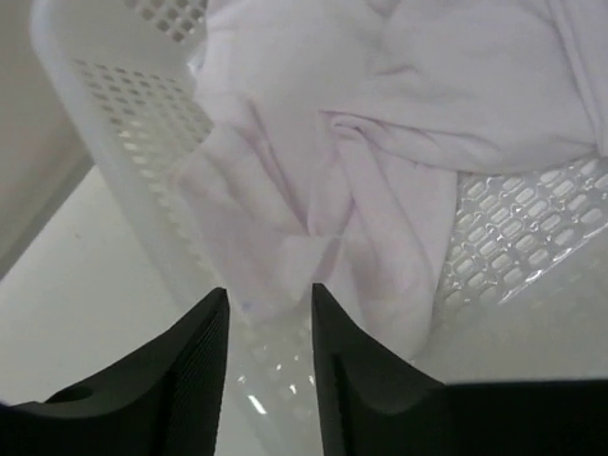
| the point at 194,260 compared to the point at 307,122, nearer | The point at 194,260 |
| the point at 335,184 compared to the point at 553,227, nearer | The point at 553,227 |
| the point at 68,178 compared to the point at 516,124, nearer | The point at 516,124 |
